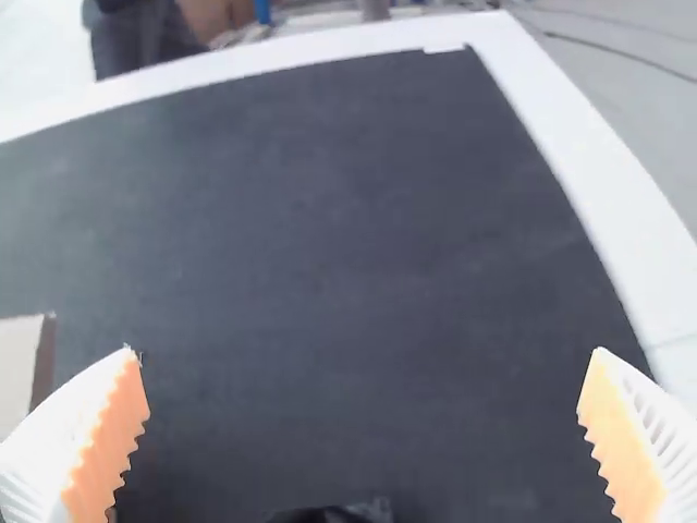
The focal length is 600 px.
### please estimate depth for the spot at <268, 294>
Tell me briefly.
About 55.7cm.

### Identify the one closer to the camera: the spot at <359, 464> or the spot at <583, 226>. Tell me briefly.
Pretty sure it's the spot at <359, 464>.

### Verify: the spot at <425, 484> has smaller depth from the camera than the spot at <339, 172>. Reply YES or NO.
YES

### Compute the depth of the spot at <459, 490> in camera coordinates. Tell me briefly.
Depth: 39.7cm.

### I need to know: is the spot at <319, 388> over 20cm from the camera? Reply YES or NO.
YES

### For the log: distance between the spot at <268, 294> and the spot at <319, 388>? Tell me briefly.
About 12.0cm, straight-line.

